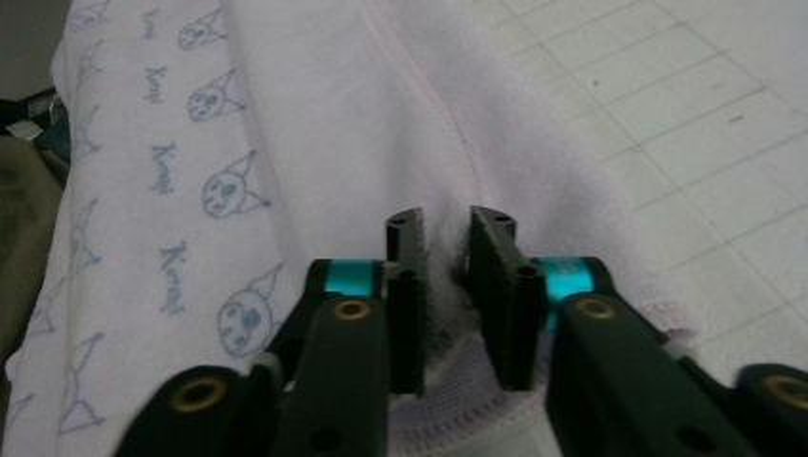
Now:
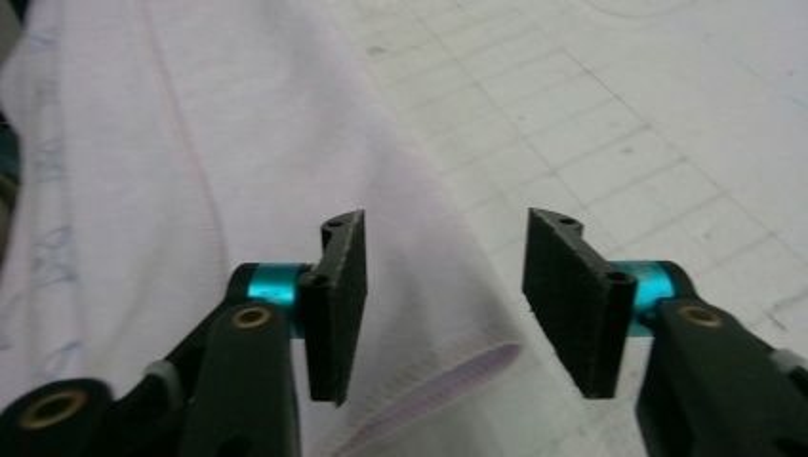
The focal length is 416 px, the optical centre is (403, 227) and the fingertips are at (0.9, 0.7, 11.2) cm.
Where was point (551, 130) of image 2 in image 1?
[635, 96]
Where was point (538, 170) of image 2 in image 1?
[620, 144]
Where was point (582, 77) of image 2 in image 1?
[674, 30]
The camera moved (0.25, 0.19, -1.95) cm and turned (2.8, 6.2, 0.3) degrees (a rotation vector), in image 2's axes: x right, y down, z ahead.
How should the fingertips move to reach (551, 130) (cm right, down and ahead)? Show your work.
In image 1: (635, 96)
Lens distortion: small
With the camera's turn undone = (635, 96) rotated by (-2.8, -6.2, -0.3) degrees = (576, 123)
Parallax in x = 576 - 551 = 25 px
Pixels from centre = 576 - 403 = 173 px
Depth = (focal length · move right - pixels from centre · move ahead) / parallax = (416 · 0.25 - 173 · (-1.95)) / 25 = (104 - (-337.35)) / 25 = 441.35 / 25 = 17.7 cm
Right of the camera = (x - centre x) · depth / focal length = (551 - 403) · 17.7 / 416 = 6.3 cm
Down from the camera = (y - centre y) · depth / focal length = (130 - 227) · 17.7 / 416 = -4.1 cm
From the fingertips = (right, down, depth) - fingertips = (6.3, -4.1, 17.7) - (0.9, 0.7, 11.2) = (5.4, -4.8, 6.5) cm
If I closed now, would that point be between the fingertips? no
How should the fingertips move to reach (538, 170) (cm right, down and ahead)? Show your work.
In image 1: (620, 144)
Lens distortion: small
With the camera's turn undone = (620, 144) rotated by (-2.8, -6.2, -0.3) degrees = (564, 167)
Parallax in x = 564 - 538 = 26 px
Pixels from centre = 564 - 403 = 161 px
Depth = (focal length · move right - pixels from centre · move ahead) / parallax = (416 · 0.25 - 161 · (-1.95)) / 26 = (104 - (-313.95)) / 26 = 417.95 / 26 = 16.1 cm
Right of the camera = (x - centre x) · depth / focal length = (538 - 403) · 16.1 / 416 = 5.2 cm
Down from the camera = (y - centre y) · depth / focal length = (170 - 227) · 16.1 / 416 = -2.2 cm
From the fingertips = (right, down, depth) - fingertips = (5.2, -2.2, 16.1) - (0.9, 0.7, 11.2) = (4.3, -2.9, 4.9) cm
If I closed now, would that point be between the fingertips? no
